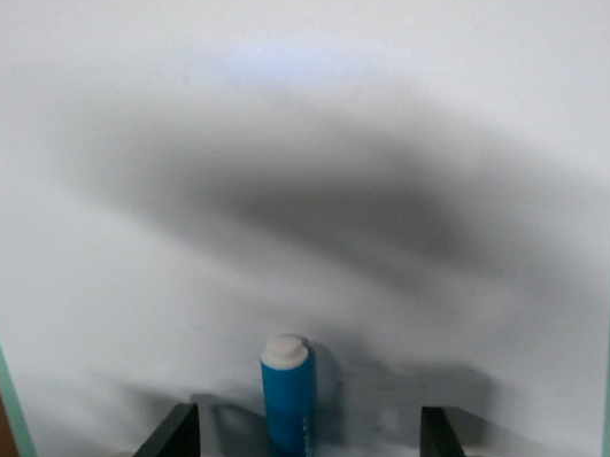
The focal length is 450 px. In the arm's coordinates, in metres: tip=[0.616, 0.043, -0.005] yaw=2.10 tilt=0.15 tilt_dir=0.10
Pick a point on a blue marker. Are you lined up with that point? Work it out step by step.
Blue marker: at (288, 444)
Spot straight below the gripper: (313, 423)
Error right in the picture ≈ -0.006 m
Error up in the picture ≈ 0.004 m
Picture right, in the arm's axes = (cos(yaw), sin(yaw)) = (cos(2.10), sin(2.10)) = (-0.505, 0.863)
Picture up, in the arm's axes = (-sin(yaw), cos(yaw)) = (-0.863, -0.505)
Move = error right × picture right + error up × picture up = -0.006 × (-0.505, 0.863) + 0.004 × (-0.863, -0.505) = (0.000, -0.007) m
Target = tip + move = (0.616, 0.043) + (0.000, -0.007) = (0.616, 0.036) m
Distance to move = √(0.000² + (-0.007)²) = 0.007 m
Lined up (within 0.02 m)? 0.007 < 0.02, so yes
